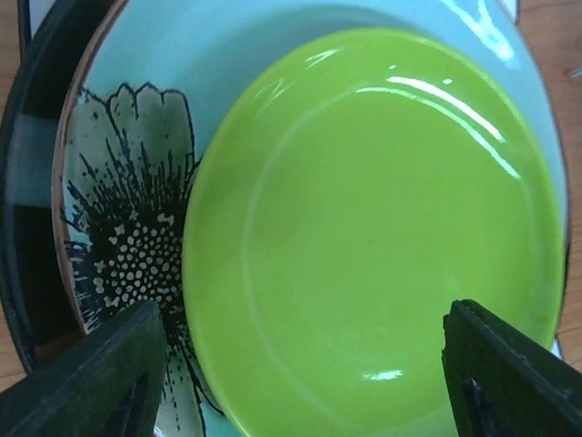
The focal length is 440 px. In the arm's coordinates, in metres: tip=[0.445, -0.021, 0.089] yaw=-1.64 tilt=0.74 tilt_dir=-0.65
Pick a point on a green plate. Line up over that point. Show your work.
Green plate: pixel (373, 189)
Spot straight below the gripper: (246, 307)
Error right in the picture ≈ 0.047 m
Error up in the picture ≈ 0.037 m
Picture right, in the arm's axes = (cos(yaw), sin(yaw)) = (cos(-1.64), sin(-1.64)) = (-0.069, -0.998)
Picture up, in the arm's axes = (-sin(yaw), cos(yaw)) = (0.998, -0.069)
Move = error right × picture right + error up × picture up = 0.047 × (-0.069, -0.998) + 0.037 × (0.998, -0.069) = (0.034, -0.049) m
Goal = tip + move = (0.445, -0.021) + (0.034, -0.049) = (0.479, -0.070) m
Distance to move = √(0.034² + (-0.049)²) = 0.060 m
Already lined up (within 0.02 m)? 0.060 ≥ 0.02, so no
